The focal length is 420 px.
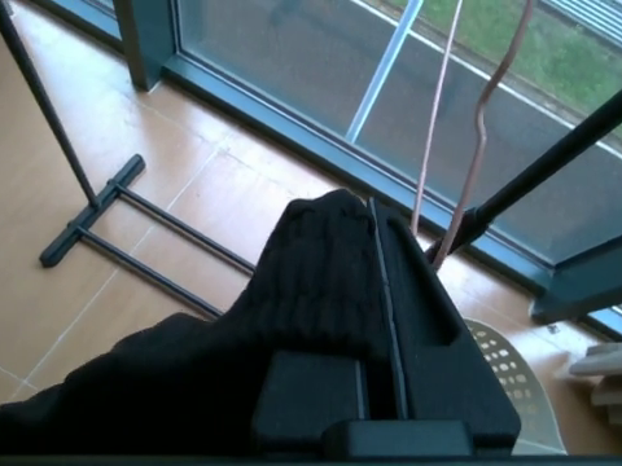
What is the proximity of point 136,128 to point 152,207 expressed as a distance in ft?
0.942

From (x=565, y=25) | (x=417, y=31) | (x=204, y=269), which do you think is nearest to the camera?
(x=565, y=25)

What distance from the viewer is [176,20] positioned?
126.9 centimetres

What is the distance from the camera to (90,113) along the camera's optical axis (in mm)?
1293

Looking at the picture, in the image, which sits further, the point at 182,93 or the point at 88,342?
the point at 182,93

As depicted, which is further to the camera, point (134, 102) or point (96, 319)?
point (134, 102)

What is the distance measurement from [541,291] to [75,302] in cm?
137.4

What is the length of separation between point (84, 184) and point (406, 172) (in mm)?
916

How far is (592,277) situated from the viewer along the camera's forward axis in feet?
3.744

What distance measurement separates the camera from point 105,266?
112.5 centimetres

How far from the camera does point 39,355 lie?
1.015 meters

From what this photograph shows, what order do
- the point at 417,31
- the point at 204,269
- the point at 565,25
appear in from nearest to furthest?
the point at 565,25, the point at 417,31, the point at 204,269

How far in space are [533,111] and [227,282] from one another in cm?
88.6

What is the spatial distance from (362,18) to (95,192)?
858mm

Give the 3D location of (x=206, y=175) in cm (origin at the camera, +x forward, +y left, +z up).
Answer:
(128.8, 31.8, 17.8)

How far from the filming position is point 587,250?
1220mm

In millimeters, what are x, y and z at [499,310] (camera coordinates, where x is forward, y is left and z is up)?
(1322, -605, -247)

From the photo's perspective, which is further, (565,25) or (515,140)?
(515,140)

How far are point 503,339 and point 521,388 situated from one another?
0.420 feet

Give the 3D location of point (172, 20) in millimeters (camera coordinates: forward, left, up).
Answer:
(1263, 415, 642)

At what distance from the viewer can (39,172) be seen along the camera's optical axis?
1.191 metres

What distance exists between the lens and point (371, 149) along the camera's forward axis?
1335 mm

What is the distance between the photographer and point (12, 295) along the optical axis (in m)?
1.055
